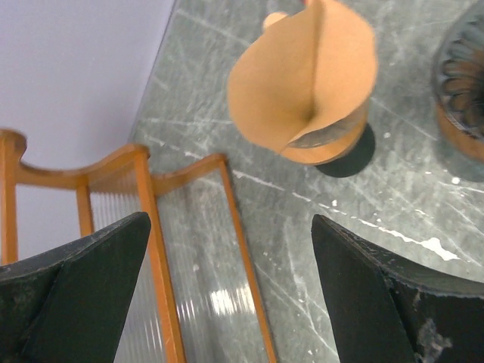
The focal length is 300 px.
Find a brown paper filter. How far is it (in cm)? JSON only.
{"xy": [305, 77], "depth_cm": 25.4}
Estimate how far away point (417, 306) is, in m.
0.07
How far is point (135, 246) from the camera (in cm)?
13.8
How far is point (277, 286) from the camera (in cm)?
43.5
